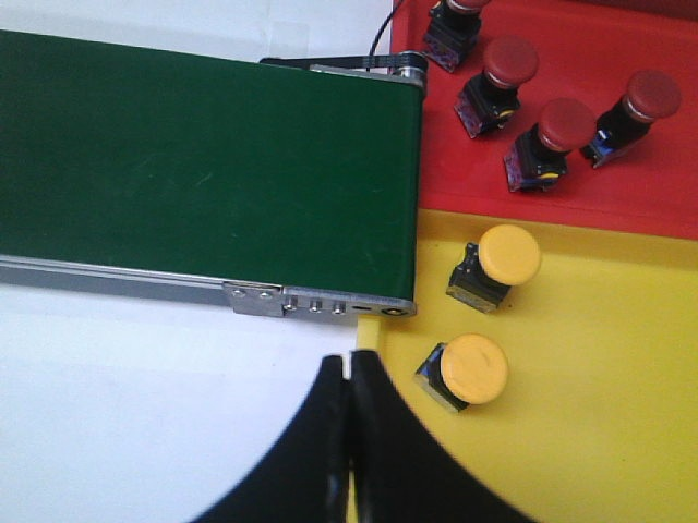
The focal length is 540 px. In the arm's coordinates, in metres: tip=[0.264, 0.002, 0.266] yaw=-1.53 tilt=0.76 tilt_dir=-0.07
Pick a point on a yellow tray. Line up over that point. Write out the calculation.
Yellow tray: pixel (611, 436)
Where the gripper would land: (321, 448)
Offset right in the image ≈ 0.193 m
Offset up in the image ≈ 0.005 m
Image right, in the arm's axes = (cos(yaw), sin(yaw)) = (cos(-1.53), sin(-1.53)) = (0.041, -0.999)
Image up, in the arm's axes = (-sin(yaw), cos(yaw)) = (0.999, 0.041)
Move = offset right × image right + offset up × image up = 0.193 × (0.041, -0.999) + 0.005 × (0.999, 0.041) = (0.013, -0.193) m
New position = tip + move = (0.264, 0.002) + (0.013, -0.193) = (0.277, -0.191) m
Distance to move = √(0.013² + (-0.193)²) = 0.193 m
Lined up already (within 0.02 m)? 0.193 ≥ 0.02, so no
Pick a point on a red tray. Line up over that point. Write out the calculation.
Red tray: pixel (590, 65)
Where the gripper would land: (321, 448)
Offset right in the image ≈ 0.232 m
Offset up in the image ≈ 0.306 m
Image right, in the arm's axes = (cos(yaw), sin(yaw)) = (cos(-1.53), sin(-1.53)) = (0.041, -0.999)
Image up, in the arm's axes = (-sin(yaw), cos(yaw)) = (0.999, 0.041)
Move = offset right × image right + offset up × image up = 0.232 × (0.041, -0.999) + 0.306 × (0.999, 0.041) = (0.315, -0.219) m
New position = tip + move = (0.264, 0.002) + (0.315, -0.219) = (0.579, -0.217) m
Distance to move = √(0.315² + (-0.219)²) = 0.384 m
Lined up already (within 0.02 m)? 0.384 ≥ 0.02, so no
